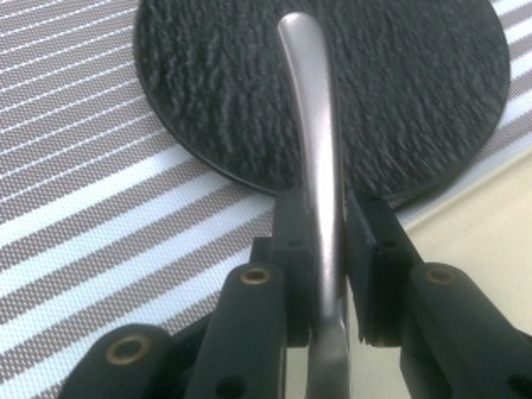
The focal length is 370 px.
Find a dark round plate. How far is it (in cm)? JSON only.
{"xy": [418, 43], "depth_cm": 22.1}
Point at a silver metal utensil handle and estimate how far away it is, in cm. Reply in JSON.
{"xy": [301, 32], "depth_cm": 11.6}
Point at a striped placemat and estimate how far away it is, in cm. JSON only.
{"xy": [93, 230], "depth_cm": 17.5}
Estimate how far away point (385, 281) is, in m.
0.074
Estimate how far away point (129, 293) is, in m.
0.166
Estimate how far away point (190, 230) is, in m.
0.179
